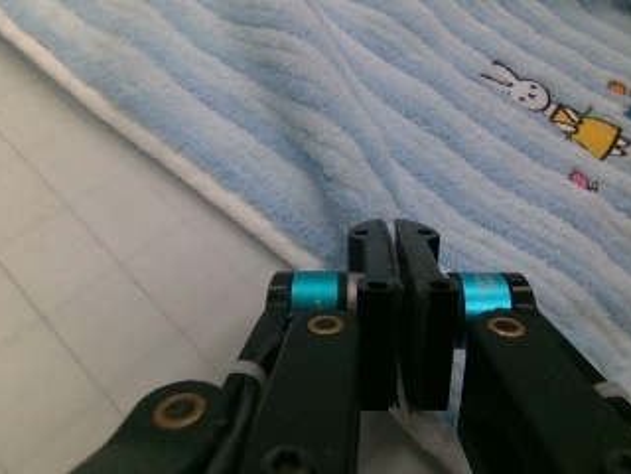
Query: How distant is the spot at (505, 166) from the spot at (547, 259)? [millimeters] Just the number.
Result: 36
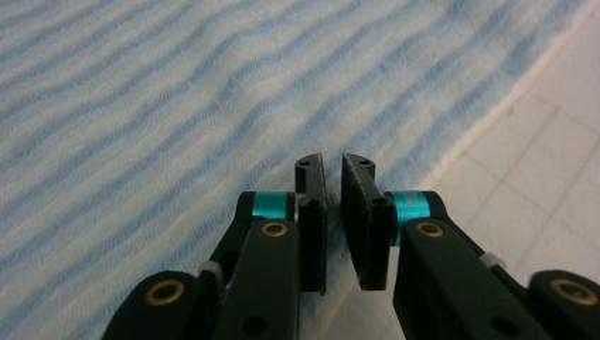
Query: How distant is the spot at (345, 285) from the spot at (556, 54)? [millimeters] Just the number.
Result: 147
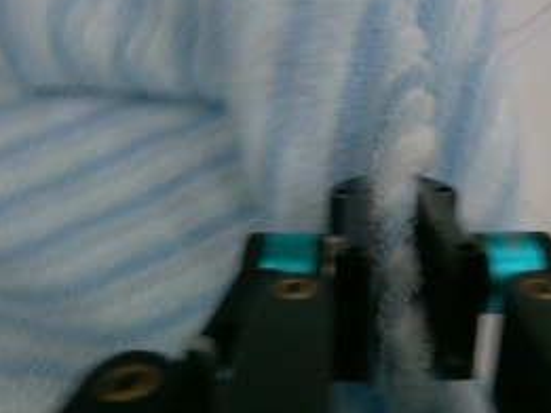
Query: How distant is the spot at (24, 161) from the spot at (298, 154)? [millimeters] Just the number.
Result: 83
